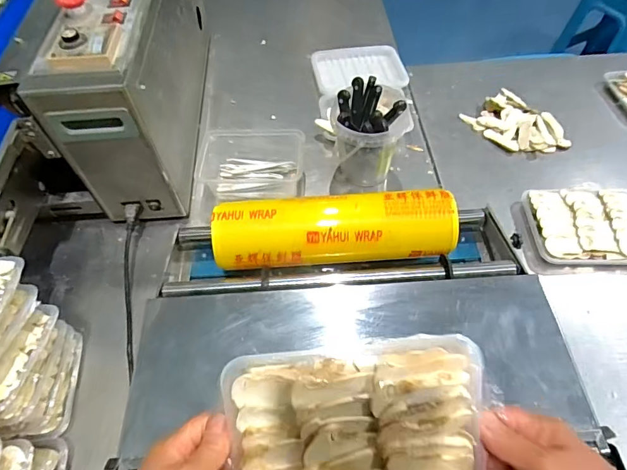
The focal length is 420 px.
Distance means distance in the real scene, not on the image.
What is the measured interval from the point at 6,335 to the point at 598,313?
2.373 feet

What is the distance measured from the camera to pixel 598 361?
0.556m

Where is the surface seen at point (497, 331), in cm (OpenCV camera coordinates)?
(20.1, 10.5, 46.4)

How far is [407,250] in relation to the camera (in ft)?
1.799

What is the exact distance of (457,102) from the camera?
0.836m

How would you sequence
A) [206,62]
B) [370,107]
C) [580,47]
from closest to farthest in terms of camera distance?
[370,107]
[206,62]
[580,47]

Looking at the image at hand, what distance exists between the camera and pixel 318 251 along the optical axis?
54.7 cm

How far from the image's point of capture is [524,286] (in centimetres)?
49.0

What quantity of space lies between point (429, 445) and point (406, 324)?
190 millimetres

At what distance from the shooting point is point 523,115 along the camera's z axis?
79.1 centimetres

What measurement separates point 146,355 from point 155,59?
0.400m

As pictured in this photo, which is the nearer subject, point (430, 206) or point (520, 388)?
point (520, 388)

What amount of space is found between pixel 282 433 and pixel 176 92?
57.7cm

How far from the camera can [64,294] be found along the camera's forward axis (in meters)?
0.636

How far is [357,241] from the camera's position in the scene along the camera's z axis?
54.4cm

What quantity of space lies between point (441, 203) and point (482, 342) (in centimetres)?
17.7

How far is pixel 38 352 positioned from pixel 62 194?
0.299 meters

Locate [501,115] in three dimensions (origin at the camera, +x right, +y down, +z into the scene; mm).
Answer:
(353, -224, 798)

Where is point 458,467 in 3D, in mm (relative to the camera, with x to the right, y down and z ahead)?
(104, 167, 306)

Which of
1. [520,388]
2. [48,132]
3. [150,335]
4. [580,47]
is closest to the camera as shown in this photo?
[520,388]

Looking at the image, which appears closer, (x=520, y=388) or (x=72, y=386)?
(x=520, y=388)

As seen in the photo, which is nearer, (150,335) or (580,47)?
(150,335)

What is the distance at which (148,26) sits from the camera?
58.3 centimetres
